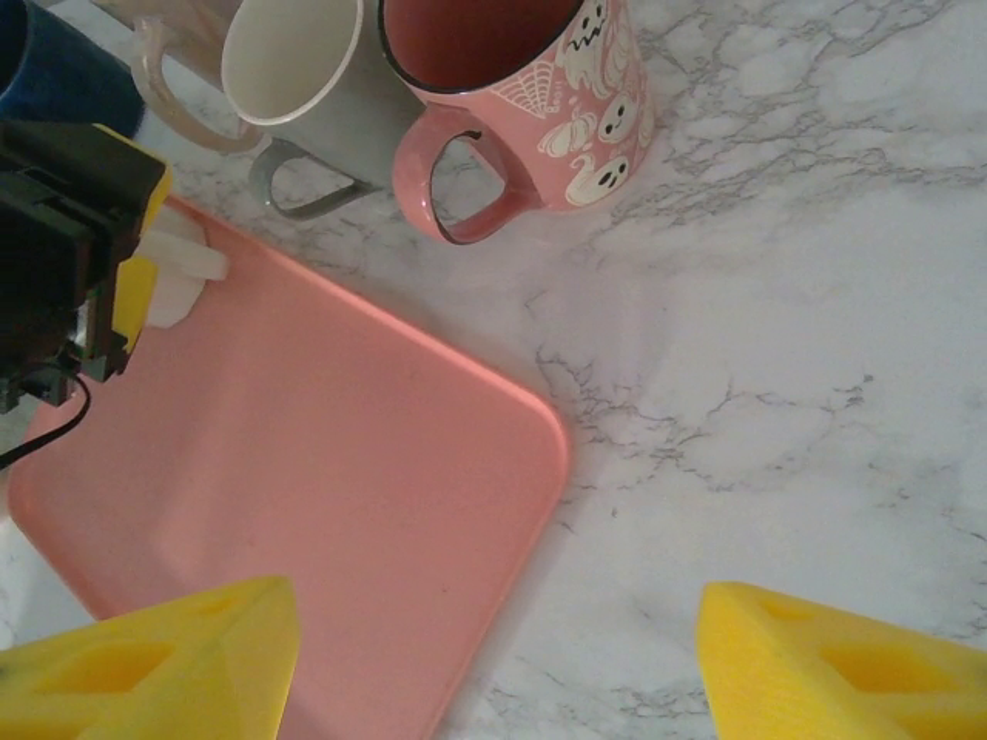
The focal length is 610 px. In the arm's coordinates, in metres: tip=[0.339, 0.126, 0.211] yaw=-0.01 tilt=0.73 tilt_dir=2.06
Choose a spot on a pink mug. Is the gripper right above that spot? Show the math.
Pink mug: pixel (563, 93)
Where the gripper would land: (673, 537)
Error right in the picture ≈ -0.016 m
Error up in the picture ≈ 0.160 m
Picture right, in the arm's axes = (cos(yaw), sin(yaw)) = (cos(-0.01), sin(-0.01)) = (1.000, -0.010)
Picture up, in the arm's axes = (-sin(yaw), cos(yaw)) = (0.010, 1.000)
Move = error right × picture right + error up × picture up = -0.016 × (1.000, -0.010) + 0.160 × (0.010, 1.000) = (-0.014, 0.160) m
New position = tip + move = (0.339, 0.126) + (-0.014, 0.160) = (0.325, 0.286) m
Length of the move = √((-0.014)² + 0.160²) = 0.161 m
Lined up (within 0.02 m)? 0.161 ≥ 0.02, so no
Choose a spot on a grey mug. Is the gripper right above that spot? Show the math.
Grey mug: pixel (310, 79)
Where the gripper would land: (673, 537)
Error right in the picture ≈ -0.156 m
Error up in the picture ≈ 0.226 m
Picture right, in the arm's axes = (cos(yaw), sin(yaw)) = (cos(-0.01), sin(-0.01)) = (1.000, -0.010)
Picture up, in the arm's axes = (-sin(yaw), cos(yaw)) = (0.010, 1.000)
Move = error right × picture right + error up × picture up = -0.156 × (1.000, -0.010) + 0.226 × (0.010, 1.000) = (-0.154, 0.228) m
New position = tip + move = (0.339, 0.126) + (-0.154, 0.228) = (0.185, 0.354) m
Length of the move = √((-0.154)² + 0.228²) = 0.275 m
Lined up (within 0.02 m)? 0.275 ≥ 0.02, so no
